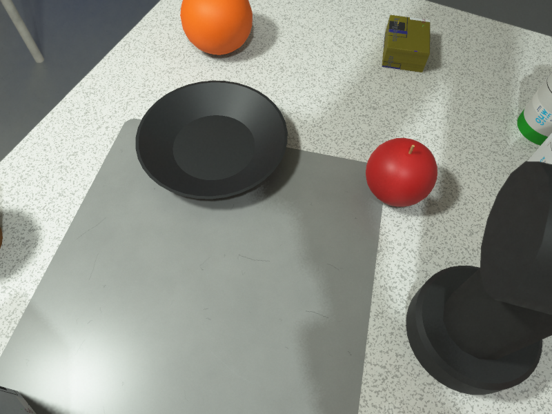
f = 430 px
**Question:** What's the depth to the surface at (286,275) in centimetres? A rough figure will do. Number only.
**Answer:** 39

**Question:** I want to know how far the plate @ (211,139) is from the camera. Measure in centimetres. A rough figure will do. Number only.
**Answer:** 46

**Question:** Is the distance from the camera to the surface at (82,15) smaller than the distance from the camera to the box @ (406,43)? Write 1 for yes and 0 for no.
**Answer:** 0

